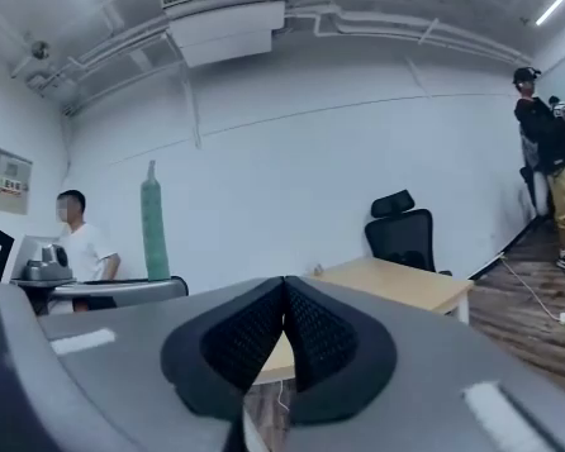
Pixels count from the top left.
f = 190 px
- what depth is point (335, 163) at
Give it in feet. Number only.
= 5.0
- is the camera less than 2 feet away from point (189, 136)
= no
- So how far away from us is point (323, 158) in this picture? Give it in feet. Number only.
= 5.0
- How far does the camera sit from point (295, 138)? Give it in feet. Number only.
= 5.0
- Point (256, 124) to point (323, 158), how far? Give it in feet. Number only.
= 2.2
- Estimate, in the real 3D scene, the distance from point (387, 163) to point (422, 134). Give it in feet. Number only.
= 2.0
